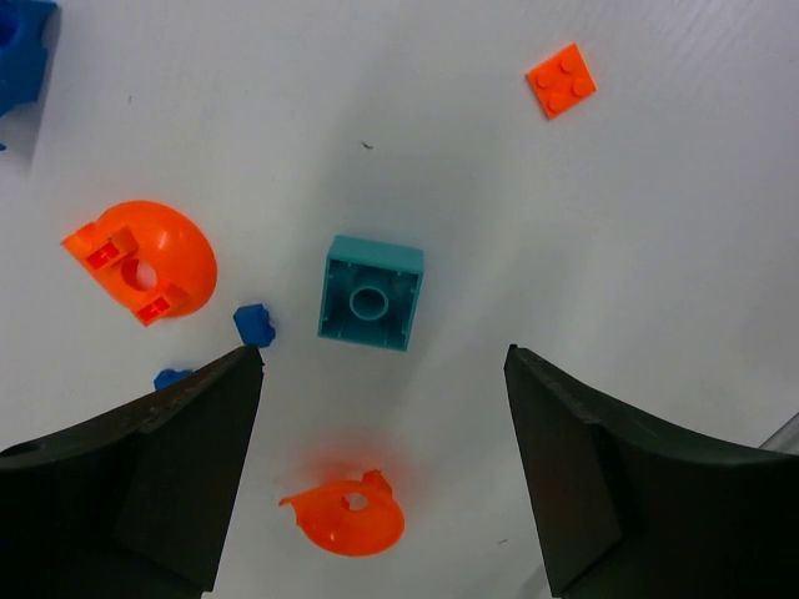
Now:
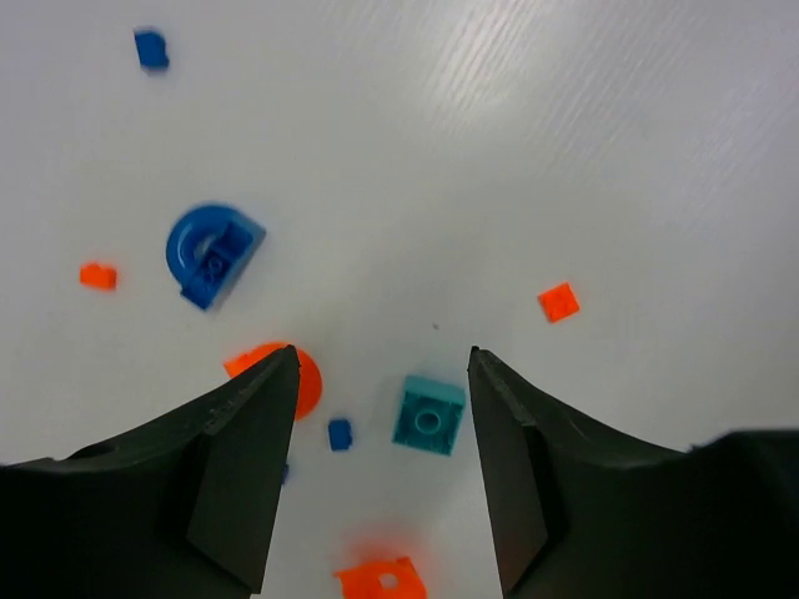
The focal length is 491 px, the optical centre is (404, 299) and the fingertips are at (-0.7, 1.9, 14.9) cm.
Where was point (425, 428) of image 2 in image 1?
[365, 312]
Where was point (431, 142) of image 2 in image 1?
out of view
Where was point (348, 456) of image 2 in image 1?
[272, 355]
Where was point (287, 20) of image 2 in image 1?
out of view
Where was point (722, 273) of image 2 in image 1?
out of view
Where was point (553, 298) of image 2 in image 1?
[551, 76]
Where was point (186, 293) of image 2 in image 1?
out of view
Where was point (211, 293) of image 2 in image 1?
out of view
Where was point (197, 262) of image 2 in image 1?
out of view
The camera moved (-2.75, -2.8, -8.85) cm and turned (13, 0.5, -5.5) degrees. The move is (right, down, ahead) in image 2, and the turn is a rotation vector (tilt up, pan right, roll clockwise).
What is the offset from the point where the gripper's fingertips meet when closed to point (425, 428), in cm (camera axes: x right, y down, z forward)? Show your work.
Match in image 1: (365, 312)
Lens distortion: small
Without the rotation = (365, 312) rotated by (-13, -0.5, 5.5) degrees = (353, 422)
Disparity in x = 353 - 425 = -72 px
Pixels from centre = 353 - 404 = -51 px
Depth = (focal length · move right - pixels from centre · move ahead) / disparity = (491 · (-2.75) - (-51) · (-8.85)) / (-72) = (-1350.25 - 451.35) / (-72) = -1801.6 / (-72) = 25.0 cm
Right of the camera = (x - centre x) · depth / focal length = (425 - 404) · 25.0 / 491 = 1.1 cm
Down from the camera = (y - centre y) · depth / focal length = (428 - 299) · 25.0 / 491 = 6.6 cm
Offset = (right, down, depth) - fingertips = (1.1, 6.6, 25.0) - (-0.7, 1.9, 14.9) = (1.8, 4.7, 10.1) cm
Between the fingers? no
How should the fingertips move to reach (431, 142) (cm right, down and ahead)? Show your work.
Match in image 1: out of view, so can't triangulate
Estimated depth ≈ 23.4 cm
Right of the camera = (x - centre x) · depth / focal length = (431 - 404) · 23.4 / 491 = 1.3 cm
Down from the camera = (y - centre y) · depth / focal length = (142 - 299) · 23.4 / 491 = -7.5 cm
Offset = (right, down, depth) - fingertips = (1.3, -7.5, 23.4) - (-0.7, 1.9, 14.9) = (2.0, -9.4, 8.5) cm
Between the fingers? no
